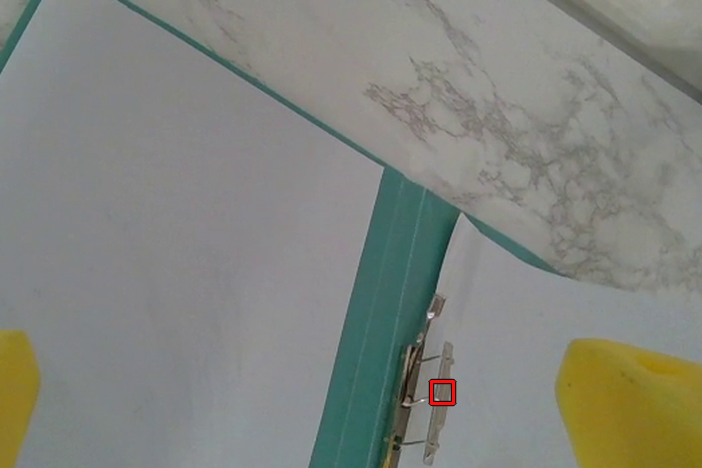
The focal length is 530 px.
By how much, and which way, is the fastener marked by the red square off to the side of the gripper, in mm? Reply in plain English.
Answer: 88mm to the right, roughly.
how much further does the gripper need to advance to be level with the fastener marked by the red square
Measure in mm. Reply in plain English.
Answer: About 154mm.
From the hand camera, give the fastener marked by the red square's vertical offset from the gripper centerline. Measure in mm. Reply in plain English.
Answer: Around 189mm down, I think.
